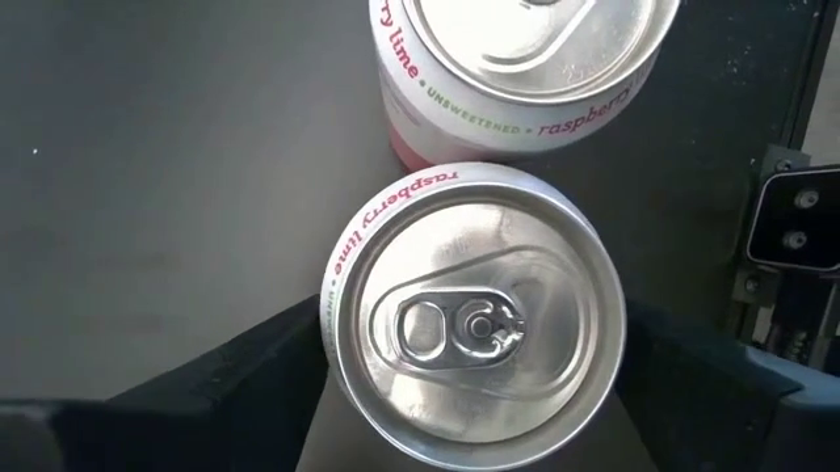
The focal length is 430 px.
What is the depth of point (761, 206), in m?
0.202
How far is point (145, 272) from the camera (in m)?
0.196
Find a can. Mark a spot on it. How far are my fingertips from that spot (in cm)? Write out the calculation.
Where the fingertips would meet: pixel (463, 315), depth ≈ 11.0 cm
Can: pixel (474, 321), depth ≈ 8.6 cm
Ahead = object depth − fingertip depth = 8.6 − 11.0 = -2.4 cm
Right of the fingertips ≈ 0.0 cm
Down from the fingertips ≈ -0.3 cm
Straight-line distance = √(ahead² + right² + down²) = √((-2.4)² + 0.0² + (-0.3)²) = 2.4 cm
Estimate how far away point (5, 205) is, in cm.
19.1
